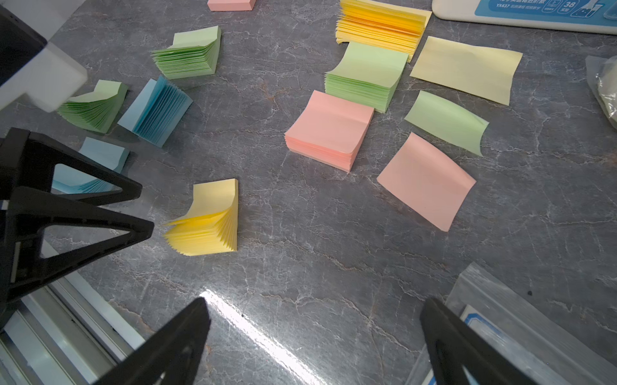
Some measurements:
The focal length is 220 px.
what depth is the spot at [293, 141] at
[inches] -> I'd say 9.5 inches.
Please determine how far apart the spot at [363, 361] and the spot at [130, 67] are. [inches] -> My estimate is 20.6 inches.
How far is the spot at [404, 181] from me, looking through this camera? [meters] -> Looks like 0.221 meters.
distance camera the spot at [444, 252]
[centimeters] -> The spot at [444, 252] sits about 20.3 centimeters away.
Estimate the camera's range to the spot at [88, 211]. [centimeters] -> Depth: 15.3 centimeters.
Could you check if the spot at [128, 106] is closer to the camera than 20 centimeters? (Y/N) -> N
